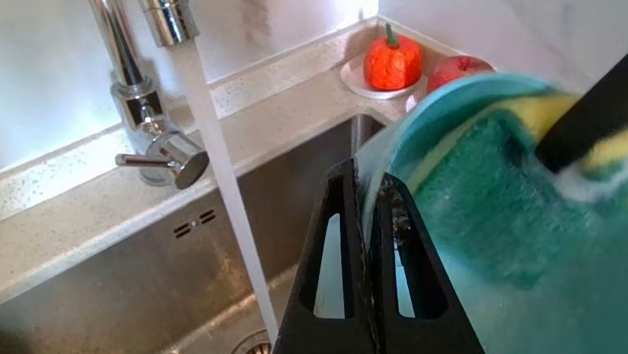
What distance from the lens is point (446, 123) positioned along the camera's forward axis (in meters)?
0.159

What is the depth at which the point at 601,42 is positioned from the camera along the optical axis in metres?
0.452

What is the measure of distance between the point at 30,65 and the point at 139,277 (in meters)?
0.231

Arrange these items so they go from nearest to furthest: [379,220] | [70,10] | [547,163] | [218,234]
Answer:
[379,220] → [547,163] → [70,10] → [218,234]

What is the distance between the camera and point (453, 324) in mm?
81

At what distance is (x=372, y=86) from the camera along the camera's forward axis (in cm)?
60.2

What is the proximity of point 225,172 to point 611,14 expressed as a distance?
0.382 metres

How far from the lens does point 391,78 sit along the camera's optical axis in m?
0.582

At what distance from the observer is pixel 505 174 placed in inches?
6.47

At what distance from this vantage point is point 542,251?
168 mm

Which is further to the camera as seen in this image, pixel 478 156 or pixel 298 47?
pixel 298 47

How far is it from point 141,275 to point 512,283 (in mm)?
428

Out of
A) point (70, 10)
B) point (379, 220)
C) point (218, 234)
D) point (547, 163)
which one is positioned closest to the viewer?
point (379, 220)

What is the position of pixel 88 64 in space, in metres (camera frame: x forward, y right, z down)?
(0.468, -0.220, -0.109)

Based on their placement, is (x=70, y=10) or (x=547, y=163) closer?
(x=547, y=163)

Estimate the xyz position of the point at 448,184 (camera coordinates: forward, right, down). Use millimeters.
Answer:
(166, 47, 3)

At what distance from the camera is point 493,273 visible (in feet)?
0.568

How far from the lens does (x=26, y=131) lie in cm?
46.2

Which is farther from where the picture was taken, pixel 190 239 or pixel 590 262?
pixel 190 239

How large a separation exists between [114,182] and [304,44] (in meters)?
0.295

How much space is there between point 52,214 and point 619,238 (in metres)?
0.493

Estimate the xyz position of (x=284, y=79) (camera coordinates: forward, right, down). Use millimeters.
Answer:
(625, -38, -126)

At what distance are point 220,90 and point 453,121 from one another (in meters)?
0.455
